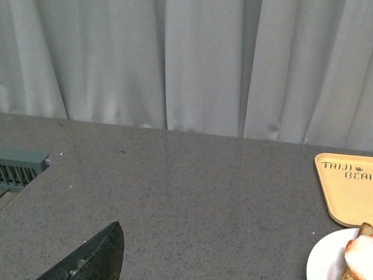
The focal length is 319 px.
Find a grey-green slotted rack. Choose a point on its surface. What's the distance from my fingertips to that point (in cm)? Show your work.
Where the fingertips would meet: pixel (257, 233), depth ≈ 10.2 cm
Grey-green slotted rack: pixel (6, 170), depth ≈ 64.9 cm
Ahead = object depth - fingertip depth = 64.9 - 10.2 = 54.7 cm
Right of the fingertips ≈ -46.0 cm
Down from the fingertips ≈ -2.9 cm
Straight-line distance = sqrt(ahead^2 + right^2 + down^2) = sqrt(54.7^2 + (-46.0)^2 + (-2.9)^2) = 71.5 cm
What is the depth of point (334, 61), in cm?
61.6
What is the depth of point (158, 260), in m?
0.43
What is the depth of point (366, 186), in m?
0.61
